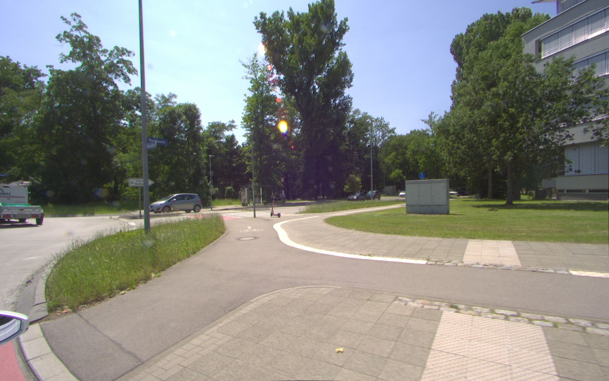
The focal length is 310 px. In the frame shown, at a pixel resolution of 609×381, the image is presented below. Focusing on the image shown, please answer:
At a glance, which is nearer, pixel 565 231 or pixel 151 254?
pixel 151 254

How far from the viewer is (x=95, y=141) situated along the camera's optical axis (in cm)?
3526

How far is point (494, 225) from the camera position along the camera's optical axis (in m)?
9.77

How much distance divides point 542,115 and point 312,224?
1901cm

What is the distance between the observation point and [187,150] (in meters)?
38.5

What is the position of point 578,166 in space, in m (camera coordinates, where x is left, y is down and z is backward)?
(-23.85, -2.45, -27.11)

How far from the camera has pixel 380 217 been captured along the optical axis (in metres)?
15.4

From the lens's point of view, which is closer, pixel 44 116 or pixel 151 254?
pixel 151 254

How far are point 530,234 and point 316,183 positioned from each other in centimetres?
5155

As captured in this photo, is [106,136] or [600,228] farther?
[106,136]

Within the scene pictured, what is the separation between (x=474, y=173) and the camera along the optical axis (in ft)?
80.7

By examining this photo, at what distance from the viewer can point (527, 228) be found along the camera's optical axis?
892 cm

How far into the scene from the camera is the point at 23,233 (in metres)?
11.7

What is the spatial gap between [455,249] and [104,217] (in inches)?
830

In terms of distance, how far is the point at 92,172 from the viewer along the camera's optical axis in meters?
34.4

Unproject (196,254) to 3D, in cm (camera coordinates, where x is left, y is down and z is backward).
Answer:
(266, 136, -763)

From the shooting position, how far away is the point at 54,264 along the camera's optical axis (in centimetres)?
592

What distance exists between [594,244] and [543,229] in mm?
1926

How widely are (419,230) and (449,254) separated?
347 cm

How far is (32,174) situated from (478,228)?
144 ft

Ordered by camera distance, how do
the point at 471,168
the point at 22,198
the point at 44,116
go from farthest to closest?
the point at 44,116, the point at 471,168, the point at 22,198

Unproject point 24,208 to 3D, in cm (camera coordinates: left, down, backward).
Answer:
(1281, 53, -1423)

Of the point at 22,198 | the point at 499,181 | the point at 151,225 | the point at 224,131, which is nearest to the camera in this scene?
the point at 151,225
